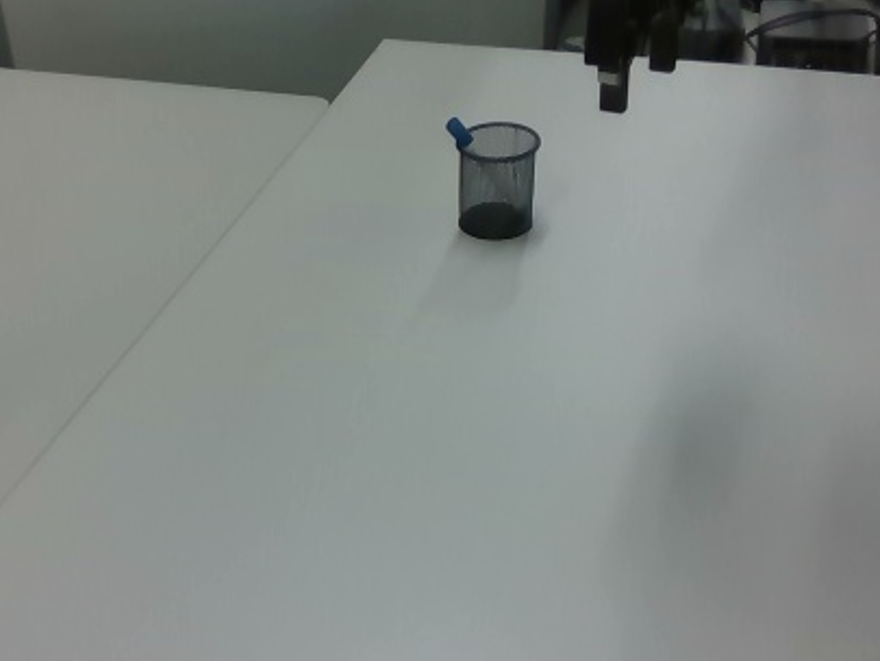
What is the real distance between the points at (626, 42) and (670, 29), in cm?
9.2
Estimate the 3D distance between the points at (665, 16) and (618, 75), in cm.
10.3
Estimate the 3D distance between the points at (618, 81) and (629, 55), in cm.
2.1
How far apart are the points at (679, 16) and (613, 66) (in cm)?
11.7
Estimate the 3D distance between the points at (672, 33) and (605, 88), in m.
0.101
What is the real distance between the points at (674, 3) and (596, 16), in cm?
9.5
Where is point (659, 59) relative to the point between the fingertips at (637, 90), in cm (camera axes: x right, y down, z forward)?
2.4, -3.1, 2.2
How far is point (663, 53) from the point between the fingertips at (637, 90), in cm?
4.7
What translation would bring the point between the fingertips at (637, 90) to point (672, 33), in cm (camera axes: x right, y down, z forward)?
3.0, -4.7, 0.3
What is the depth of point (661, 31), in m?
1.101
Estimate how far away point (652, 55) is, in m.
1.116
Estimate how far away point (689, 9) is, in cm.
109.9
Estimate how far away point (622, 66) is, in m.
1.027
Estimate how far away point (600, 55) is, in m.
1.019
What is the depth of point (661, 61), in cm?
111.4
